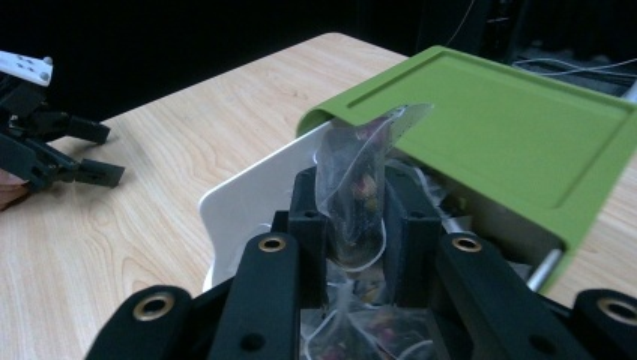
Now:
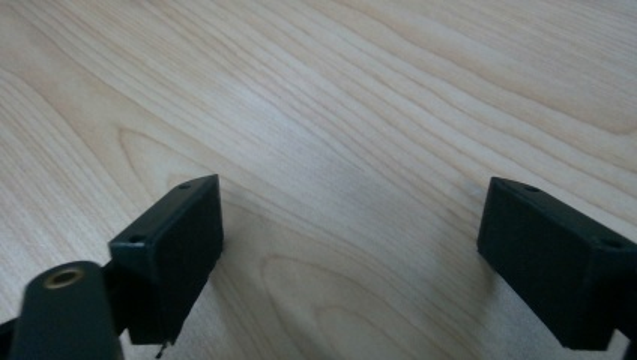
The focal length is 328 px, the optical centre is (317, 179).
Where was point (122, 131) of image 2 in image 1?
out of view
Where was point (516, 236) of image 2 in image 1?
on the gripper
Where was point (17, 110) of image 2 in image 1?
out of view
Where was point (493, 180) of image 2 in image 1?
on the gripper
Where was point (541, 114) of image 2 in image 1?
out of view
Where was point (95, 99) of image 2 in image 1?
out of view
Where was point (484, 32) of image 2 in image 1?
out of view
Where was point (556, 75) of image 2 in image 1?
out of view
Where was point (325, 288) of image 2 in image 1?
out of view
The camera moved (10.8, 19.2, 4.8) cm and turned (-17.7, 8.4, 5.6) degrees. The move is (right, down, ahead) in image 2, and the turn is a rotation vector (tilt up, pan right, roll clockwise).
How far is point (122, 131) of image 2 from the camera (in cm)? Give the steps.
Same point in image 1: out of view, so can't triangulate
Depth by eye ≈ 12.4 cm
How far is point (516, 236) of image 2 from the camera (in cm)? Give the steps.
Same point in image 1: it moves with the camera, so can't triangulate
Depth by eye ≈ 7.6 cm
